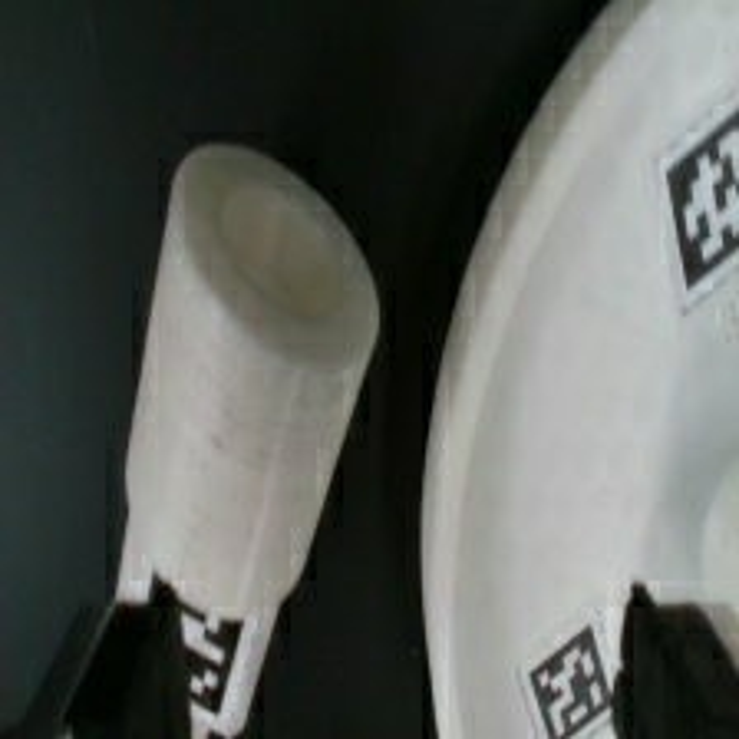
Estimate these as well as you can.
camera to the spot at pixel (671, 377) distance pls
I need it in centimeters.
It's about 14.1 centimeters away.
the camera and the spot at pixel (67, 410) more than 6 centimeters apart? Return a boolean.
True
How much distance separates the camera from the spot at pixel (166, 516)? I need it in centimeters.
Around 10.4 centimeters.
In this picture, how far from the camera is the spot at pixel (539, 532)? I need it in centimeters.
Roughly 15.0 centimeters from the viewpoint.
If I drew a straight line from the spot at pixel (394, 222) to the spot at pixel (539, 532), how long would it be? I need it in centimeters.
About 6.6 centimeters, straight-line.
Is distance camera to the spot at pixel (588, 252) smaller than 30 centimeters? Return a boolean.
True
